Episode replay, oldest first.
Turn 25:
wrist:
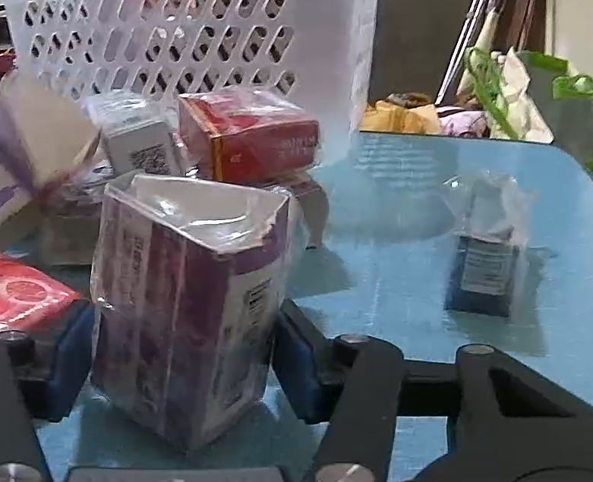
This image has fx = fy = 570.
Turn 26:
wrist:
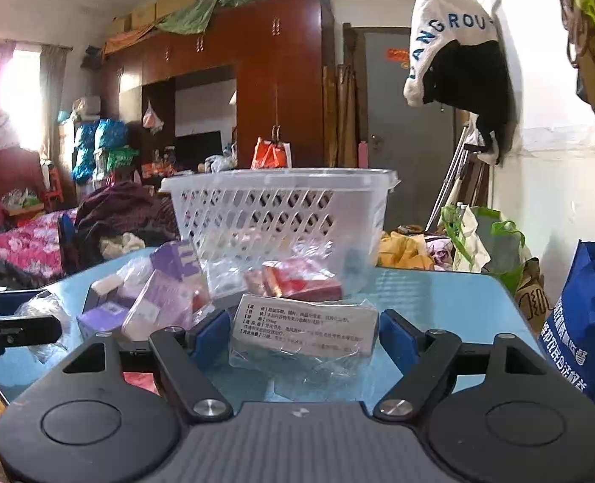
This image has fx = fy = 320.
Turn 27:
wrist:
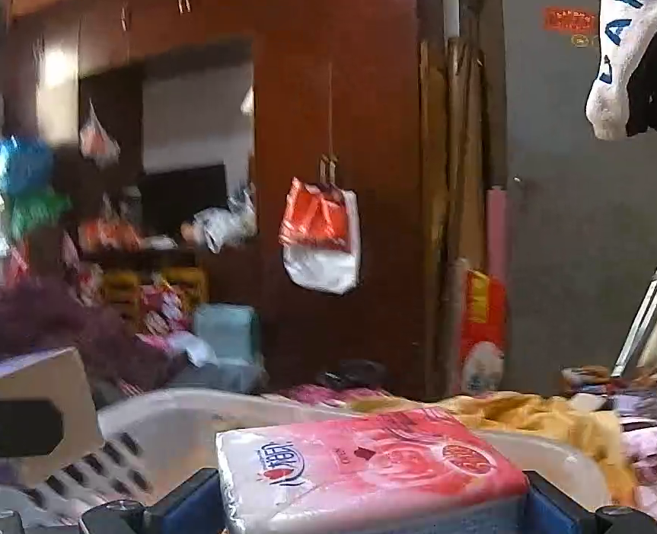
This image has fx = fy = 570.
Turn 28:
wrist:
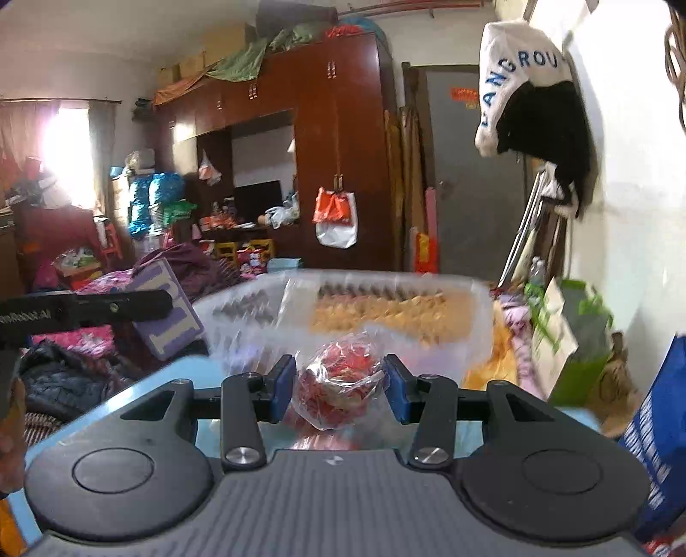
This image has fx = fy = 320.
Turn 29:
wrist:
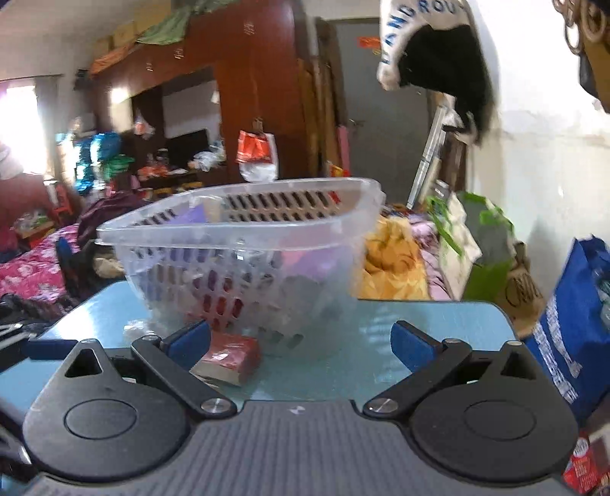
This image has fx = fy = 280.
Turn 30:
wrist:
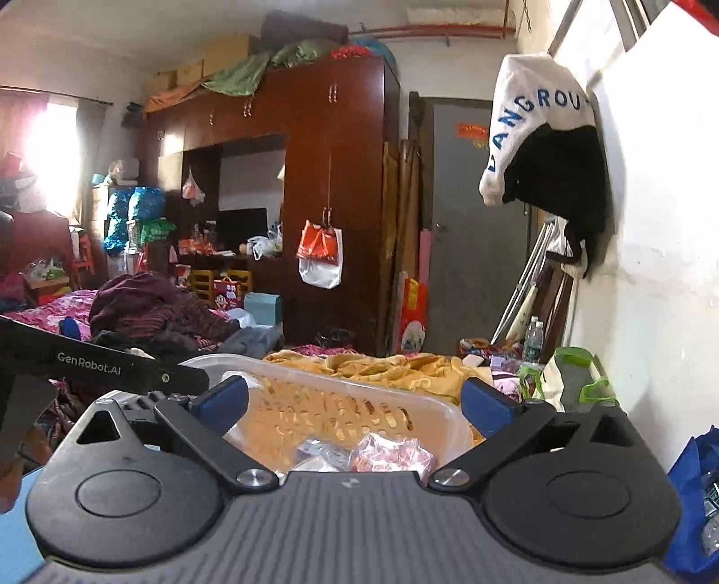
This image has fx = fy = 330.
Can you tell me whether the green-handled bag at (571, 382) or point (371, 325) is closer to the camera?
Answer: green-handled bag at (571, 382)
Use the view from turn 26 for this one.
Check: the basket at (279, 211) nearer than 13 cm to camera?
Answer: no
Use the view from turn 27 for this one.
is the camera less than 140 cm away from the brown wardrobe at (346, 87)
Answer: no
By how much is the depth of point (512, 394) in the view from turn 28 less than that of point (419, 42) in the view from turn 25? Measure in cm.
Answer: 252.5
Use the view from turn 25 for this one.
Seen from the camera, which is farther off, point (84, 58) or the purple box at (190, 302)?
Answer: point (84, 58)
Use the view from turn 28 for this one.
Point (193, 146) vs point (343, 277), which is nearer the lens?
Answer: point (343, 277)
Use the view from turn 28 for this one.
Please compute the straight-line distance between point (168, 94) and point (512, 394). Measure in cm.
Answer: 399.8
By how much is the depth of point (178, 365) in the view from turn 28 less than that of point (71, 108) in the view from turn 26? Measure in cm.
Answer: 241.7
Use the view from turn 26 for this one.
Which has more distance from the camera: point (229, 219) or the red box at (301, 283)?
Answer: point (229, 219)
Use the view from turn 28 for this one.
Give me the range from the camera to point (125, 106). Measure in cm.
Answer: 280.9
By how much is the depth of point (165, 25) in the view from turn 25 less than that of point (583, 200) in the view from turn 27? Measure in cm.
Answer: 202.2
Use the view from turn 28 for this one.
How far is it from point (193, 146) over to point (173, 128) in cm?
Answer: 44.5
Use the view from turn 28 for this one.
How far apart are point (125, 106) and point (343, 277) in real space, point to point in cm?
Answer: 418.3
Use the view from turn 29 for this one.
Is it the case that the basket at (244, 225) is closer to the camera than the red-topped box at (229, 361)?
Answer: yes
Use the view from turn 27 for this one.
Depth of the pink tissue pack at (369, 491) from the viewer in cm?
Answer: 11.4
